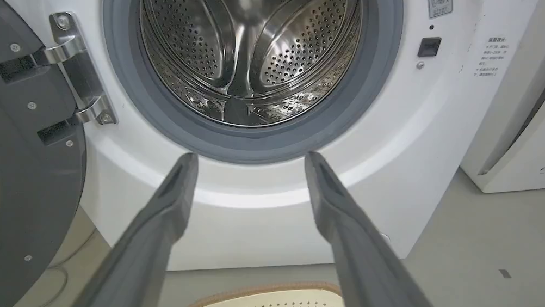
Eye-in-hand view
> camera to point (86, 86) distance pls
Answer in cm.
31.3 centimeters
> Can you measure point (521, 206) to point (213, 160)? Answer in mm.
835 millimeters
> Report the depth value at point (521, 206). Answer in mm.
729 millimeters
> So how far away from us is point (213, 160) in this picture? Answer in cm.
41.0 centimeters
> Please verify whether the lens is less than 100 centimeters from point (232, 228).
Yes
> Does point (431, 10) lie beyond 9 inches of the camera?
Yes
